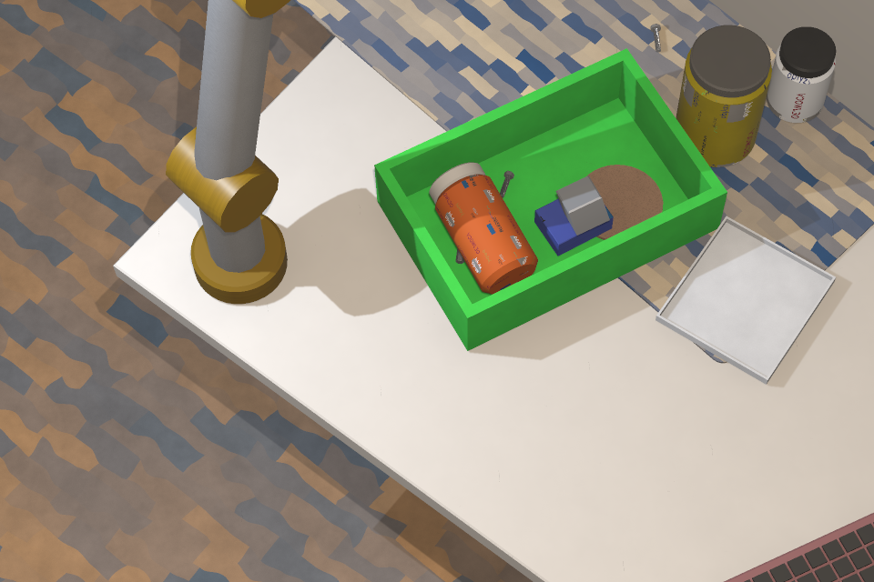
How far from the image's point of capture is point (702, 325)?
2025 millimetres

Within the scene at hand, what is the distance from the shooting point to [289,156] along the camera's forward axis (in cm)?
213.1

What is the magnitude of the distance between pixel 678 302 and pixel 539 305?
146 mm

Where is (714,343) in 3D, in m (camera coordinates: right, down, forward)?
(0.281, 0.053, 2.016)

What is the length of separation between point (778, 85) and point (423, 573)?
107.4cm

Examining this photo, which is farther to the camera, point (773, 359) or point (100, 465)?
point (100, 465)

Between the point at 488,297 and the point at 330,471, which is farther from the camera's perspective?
the point at 330,471

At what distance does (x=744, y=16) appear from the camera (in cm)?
267.3

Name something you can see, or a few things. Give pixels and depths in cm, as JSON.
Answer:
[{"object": "jar", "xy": [725, 93], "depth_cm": 198.8}]

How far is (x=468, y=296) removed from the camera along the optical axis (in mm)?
2045

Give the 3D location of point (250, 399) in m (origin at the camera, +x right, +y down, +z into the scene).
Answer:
(-0.282, 0.165, 3.009)

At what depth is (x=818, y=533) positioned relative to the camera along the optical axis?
192.6cm

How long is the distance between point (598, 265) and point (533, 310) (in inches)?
3.16

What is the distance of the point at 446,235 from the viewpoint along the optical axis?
2077 millimetres

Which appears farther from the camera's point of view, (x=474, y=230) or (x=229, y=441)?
(x=229, y=441)

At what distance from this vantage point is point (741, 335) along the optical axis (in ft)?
6.625

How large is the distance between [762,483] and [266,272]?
54.1cm

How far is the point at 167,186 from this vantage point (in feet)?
10.445
